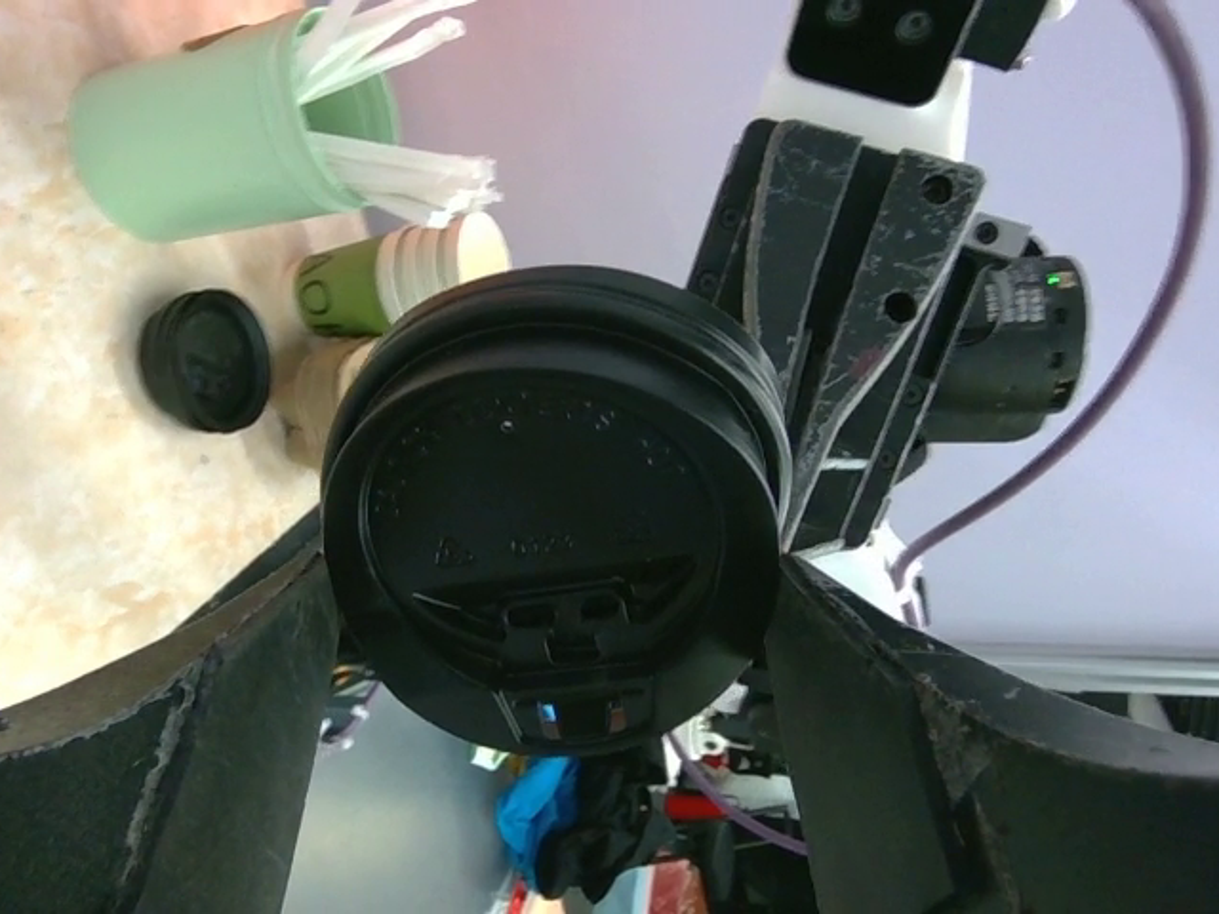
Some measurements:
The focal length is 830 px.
Input: For horizontal centring in the photo, must the black lid at <200, 347> travel left or right?
Output: right
Input: In the photo, compared with the green cup at <200, 166>, is the black lid at <200, 347> down or up?
Output: down
Input: With the gripper camera view in mind, would the black lid at <200, 347> be wider than 50 mm? Yes or no?
Output: yes
